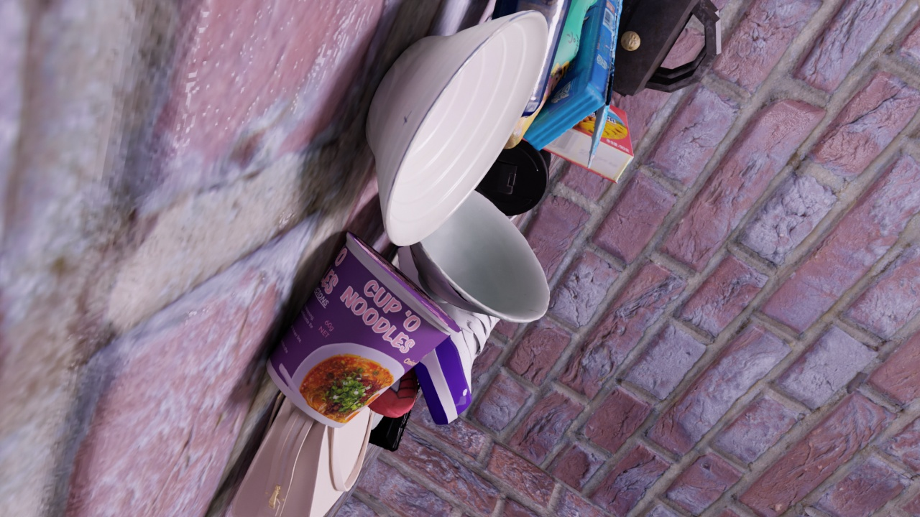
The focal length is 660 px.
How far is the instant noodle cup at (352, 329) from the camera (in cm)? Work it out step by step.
Edge pixels: (408, 278), (296, 406)
Actual size ≈ 13.6 cm
Size in pixels = sqrt((408 - 296)^2 + (406 - 278)^2) = 170 px
Depth = focal length * actual size / size in pixels = 660 * 13.6 / 170 = 52.8 cm
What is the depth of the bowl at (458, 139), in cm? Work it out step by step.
Edge pixels: (535, 11), (394, 245)
Actual size ≈ 18.4 cm
Size in pixels = sqrt((535 - 394)^2 + (245 - 11)^2) = 273 px
Depth = focal length * actual size / size in pixels = 660 * 18.4 / 273 = 44.5 cm
